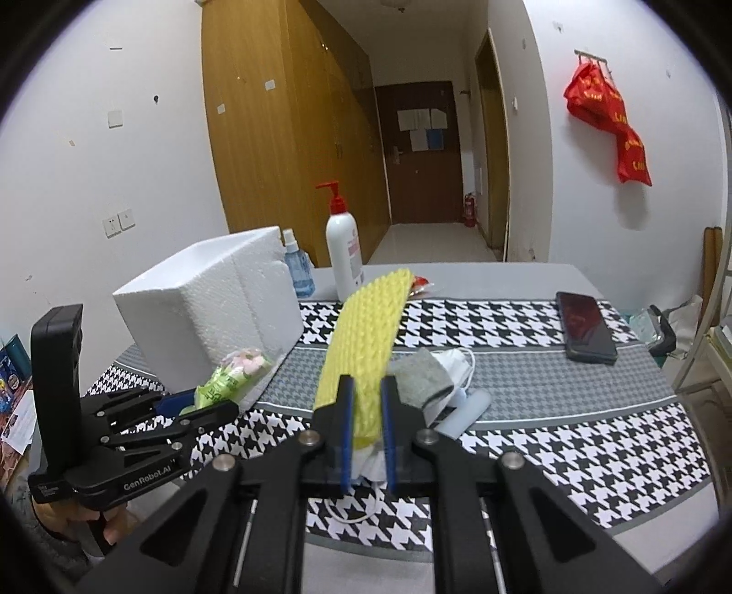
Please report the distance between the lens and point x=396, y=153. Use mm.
3363 mm or so.

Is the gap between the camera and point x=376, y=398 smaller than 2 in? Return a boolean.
False

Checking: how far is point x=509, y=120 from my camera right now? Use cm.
Approximately 139.4 cm.

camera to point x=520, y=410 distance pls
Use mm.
235 mm.

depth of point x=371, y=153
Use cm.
Estimated at 283.4 cm.

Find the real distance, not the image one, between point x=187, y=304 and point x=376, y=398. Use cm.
About 18.4 cm, straight-line.

